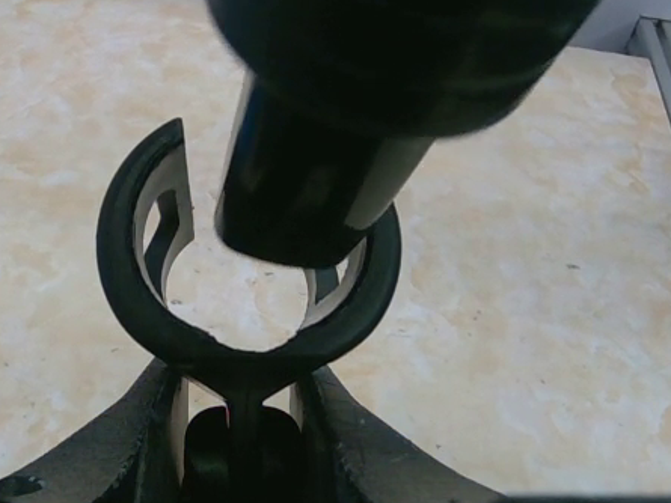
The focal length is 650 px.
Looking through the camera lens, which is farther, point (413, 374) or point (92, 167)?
point (92, 167)

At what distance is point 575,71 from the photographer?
1.916 feet

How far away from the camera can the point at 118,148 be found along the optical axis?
438 mm

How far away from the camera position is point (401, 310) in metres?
0.369

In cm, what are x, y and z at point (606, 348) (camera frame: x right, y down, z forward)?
(14.4, 5.3, 37.0)

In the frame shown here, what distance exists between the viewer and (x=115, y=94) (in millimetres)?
485

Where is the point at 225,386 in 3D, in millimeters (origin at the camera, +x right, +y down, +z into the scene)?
(-18, 22, 104)

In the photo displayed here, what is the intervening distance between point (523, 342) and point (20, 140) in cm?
35.0

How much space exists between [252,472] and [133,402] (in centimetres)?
2.3

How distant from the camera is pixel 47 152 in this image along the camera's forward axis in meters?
0.426

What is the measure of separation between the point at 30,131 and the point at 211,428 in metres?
0.398

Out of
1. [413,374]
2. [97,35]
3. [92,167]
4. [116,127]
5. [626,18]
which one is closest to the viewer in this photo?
[413,374]

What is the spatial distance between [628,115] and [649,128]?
0.020 m

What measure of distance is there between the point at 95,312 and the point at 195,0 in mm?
378

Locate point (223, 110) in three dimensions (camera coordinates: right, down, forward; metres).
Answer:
(-0.084, -0.105, 0.485)

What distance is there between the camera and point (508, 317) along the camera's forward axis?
376 mm

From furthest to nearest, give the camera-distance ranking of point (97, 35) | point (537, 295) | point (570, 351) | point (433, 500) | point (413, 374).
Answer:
1. point (97, 35)
2. point (537, 295)
3. point (570, 351)
4. point (413, 374)
5. point (433, 500)

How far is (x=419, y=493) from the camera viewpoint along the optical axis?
76 mm

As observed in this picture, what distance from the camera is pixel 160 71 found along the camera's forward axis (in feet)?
1.683

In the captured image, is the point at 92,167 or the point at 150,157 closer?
the point at 150,157

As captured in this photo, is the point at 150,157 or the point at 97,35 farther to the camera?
the point at 97,35

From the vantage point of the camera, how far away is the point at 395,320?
36.4cm

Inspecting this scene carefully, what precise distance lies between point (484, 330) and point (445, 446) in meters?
0.079
